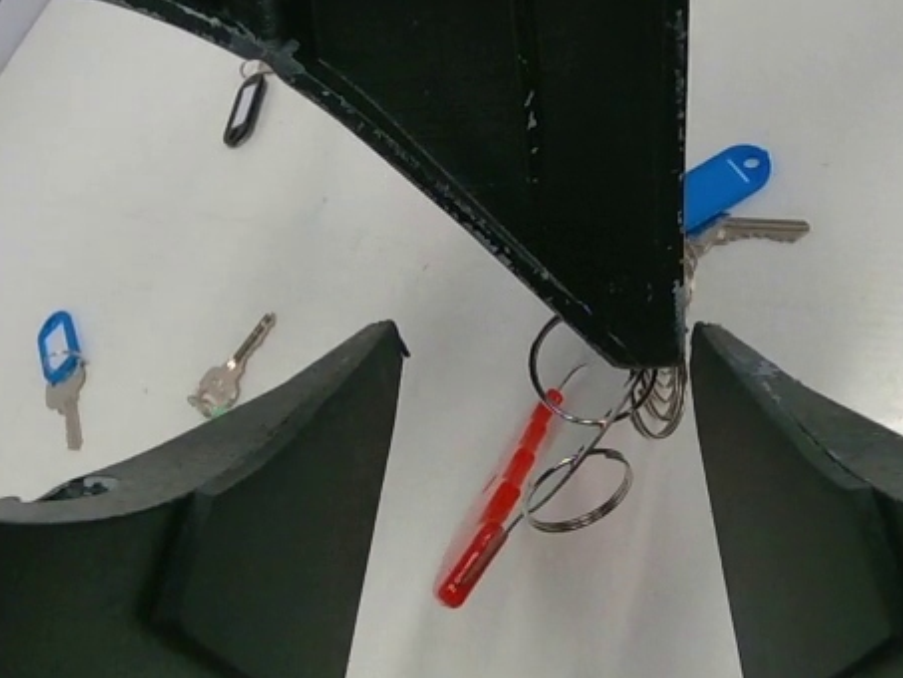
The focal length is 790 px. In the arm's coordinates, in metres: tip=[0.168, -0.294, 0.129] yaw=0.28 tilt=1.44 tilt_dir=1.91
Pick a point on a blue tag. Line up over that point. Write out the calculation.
Blue tag: at (730, 178)
Spot straight below the gripper: (708, 488)
Gap right in the picture ≈ 0.022 m
Gap up in the picture ≈ 0.105 m
Picture right, in the arm's axes = (cos(yaw), sin(yaw)) = (cos(0.28), sin(0.28)) = (0.961, 0.276)
Picture up, in the arm's axes = (-sin(yaw), cos(yaw)) = (-0.276, 0.961)
Move = gap right × picture right + gap up × picture up = 0.022 × (0.961, 0.276) + 0.105 × (-0.276, 0.961) = (-0.008, 0.107) m
New position = tip + move = (0.168, -0.294) + (-0.008, 0.107) = (0.160, -0.187) m
Length of the move = √((-0.008)² + 0.107²) = 0.107 m
Lined up to begin with (within 0.02 m)? 0.107 ≥ 0.02, so no
